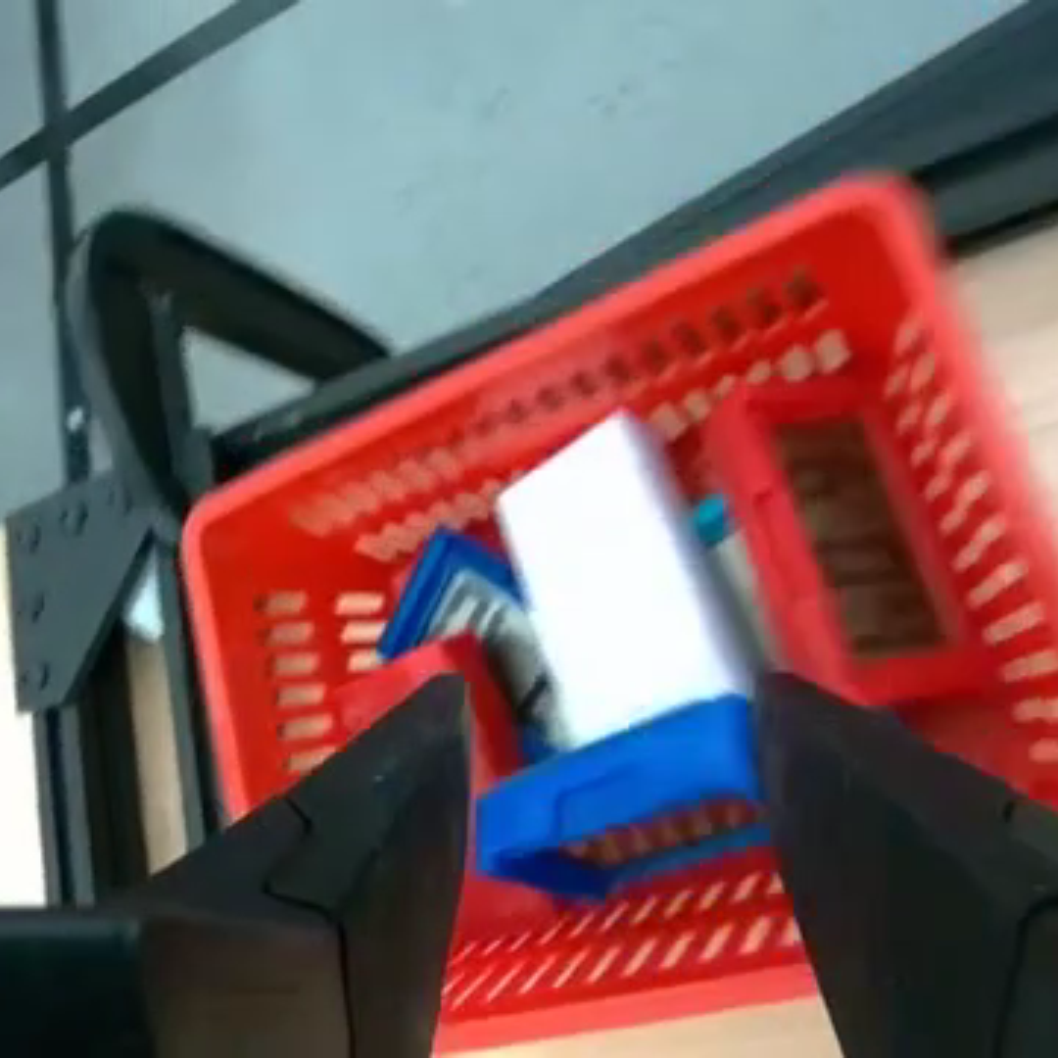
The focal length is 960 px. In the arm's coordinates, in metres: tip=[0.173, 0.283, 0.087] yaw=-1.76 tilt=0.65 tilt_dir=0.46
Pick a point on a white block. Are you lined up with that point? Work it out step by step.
White block: pixel (615, 592)
Where the gripper would land if lowered vertically: (700, 701)
Offset right in the image ≈ -0.019 m
Offset up in the image ≈ 0.019 m
Image right, in the arm's axes = (cos(yaw), sin(yaw)) = (cos(-1.76), sin(-1.76)) = (-0.188, -0.982)
Image up, in the arm's axes = (-sin(yaw), cos(yaw)) = (0.982, -0.188)
Move = offset right × image right + offset up × image up = -0.019 × (-0.188, -0.982) + 0.019 × (0.982, -0.188) = (0.022, 0.015) m
Goal = tip + move = (0.173, 0.283) + (0.022, 0.015) = (0.195, 0.298) m
Length of the move = √(0.022² + 0.015²) = 0.027 m
Lined up (within 0.02 m)? 0.027 ≥ 0.02, so no
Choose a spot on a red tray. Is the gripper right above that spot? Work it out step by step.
Red tray: pixel (894, 268)
Where the gripper would land if lowered vertically: (700, 701)
Offset right in the image ≈ 0.032 m
Offset up in the image ≈ 0.061 m
Image right, in the arm's axes = (cos(yaw), sin(yaw)) = (cos(-1.76), sin(-1.76)) = (-0.188, -0.982)
Image up, in the arm's axes = (-sin(yaw), cos(yaw)) = (0.982, -0.188)
Move = offset right × image right + offset up × image up = 0.032 × (-0.188, -0.982) + 0.061 × (0.982, -0.188) = (0.054, -0.043) m
Goal = tip + move = (0.173, 0.283) + (0.054, -0.043) = (0.227, 0.240) m
Length of the move = √(0.054² + (-0.043)²) = 0.069 m
Lined up (within 0.02 m)? 0.069 ≥ 0.02, so no
